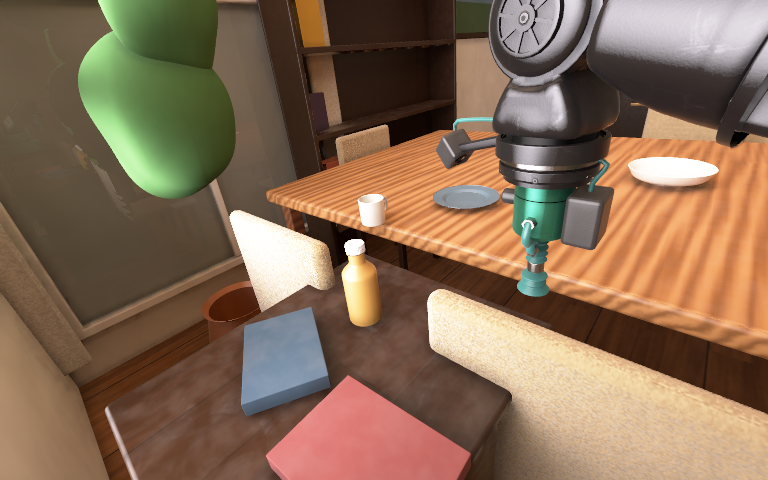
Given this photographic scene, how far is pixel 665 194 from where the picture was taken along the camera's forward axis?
117.1 cm

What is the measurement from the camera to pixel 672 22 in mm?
136

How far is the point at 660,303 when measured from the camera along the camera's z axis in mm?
707

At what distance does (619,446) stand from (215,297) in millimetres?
1714

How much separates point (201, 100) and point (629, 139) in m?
2.073

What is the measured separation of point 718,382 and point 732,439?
4.744 ft

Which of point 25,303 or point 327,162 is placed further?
point 327,162

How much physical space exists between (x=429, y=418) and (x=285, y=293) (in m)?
0.617

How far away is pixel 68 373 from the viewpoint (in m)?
1.545

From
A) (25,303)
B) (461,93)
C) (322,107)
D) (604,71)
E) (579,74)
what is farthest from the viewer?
(461,93)

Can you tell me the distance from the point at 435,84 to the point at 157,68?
7.843ft

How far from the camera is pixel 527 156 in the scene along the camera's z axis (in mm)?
210

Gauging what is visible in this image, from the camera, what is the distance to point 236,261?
81.99 inches

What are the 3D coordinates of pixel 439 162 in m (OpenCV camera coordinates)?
(0.299, -0.418, 1.828)

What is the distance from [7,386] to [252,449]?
0.848 meters

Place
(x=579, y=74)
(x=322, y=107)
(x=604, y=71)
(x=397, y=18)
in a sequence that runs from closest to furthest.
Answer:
(x=604, y=71) → (x=579, y=74) → (x=322, y=107) → (x=397, y=18)

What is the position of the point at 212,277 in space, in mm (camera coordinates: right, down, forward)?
(-1010, 221, 1998)

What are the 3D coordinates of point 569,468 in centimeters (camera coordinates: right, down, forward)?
(28.2, 34.8, 51.7)

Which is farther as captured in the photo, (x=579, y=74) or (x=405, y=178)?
(x=405, y=178)

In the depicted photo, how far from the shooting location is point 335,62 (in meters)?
2.244

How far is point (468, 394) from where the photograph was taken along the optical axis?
21.17 inches

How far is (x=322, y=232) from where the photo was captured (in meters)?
2.312
